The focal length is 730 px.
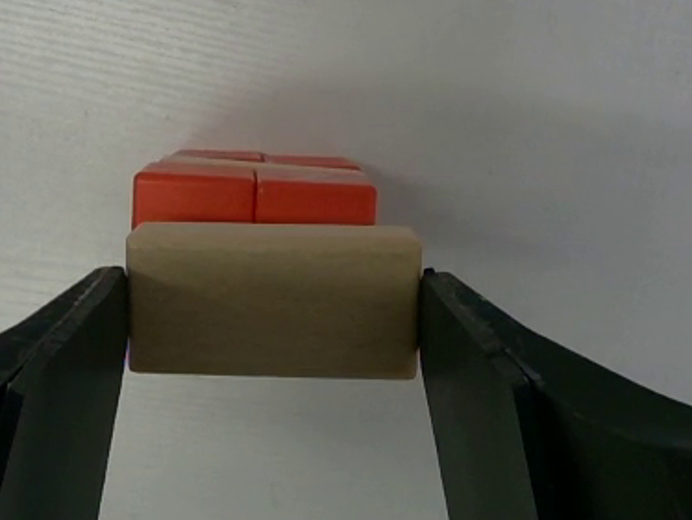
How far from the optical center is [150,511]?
0.879 feet

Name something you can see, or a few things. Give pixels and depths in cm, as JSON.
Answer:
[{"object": "tan block", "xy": [271, 291], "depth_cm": 14.3}]

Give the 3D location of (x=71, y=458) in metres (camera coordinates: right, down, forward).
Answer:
(-0.041, 0.030, 0.109)

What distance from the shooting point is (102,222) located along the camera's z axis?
242 millimetres

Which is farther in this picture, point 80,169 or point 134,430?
point 134,430

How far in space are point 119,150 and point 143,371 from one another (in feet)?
0.37

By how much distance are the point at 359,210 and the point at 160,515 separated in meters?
0.16

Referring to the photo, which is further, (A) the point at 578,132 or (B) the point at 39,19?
(A) the point at 578,132

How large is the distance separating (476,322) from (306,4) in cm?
15.6

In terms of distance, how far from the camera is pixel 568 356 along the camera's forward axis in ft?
0.33

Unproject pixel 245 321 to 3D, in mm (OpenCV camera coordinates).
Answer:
(-20, 12, 144)

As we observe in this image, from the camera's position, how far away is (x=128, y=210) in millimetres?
242

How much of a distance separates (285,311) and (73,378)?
4.7cm

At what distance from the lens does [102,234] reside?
242mm

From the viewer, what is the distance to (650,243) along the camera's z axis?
10.56 inches

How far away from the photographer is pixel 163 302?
141 millimetres

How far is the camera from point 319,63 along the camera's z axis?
239 millimetres

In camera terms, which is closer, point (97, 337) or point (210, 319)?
point (97, 337)
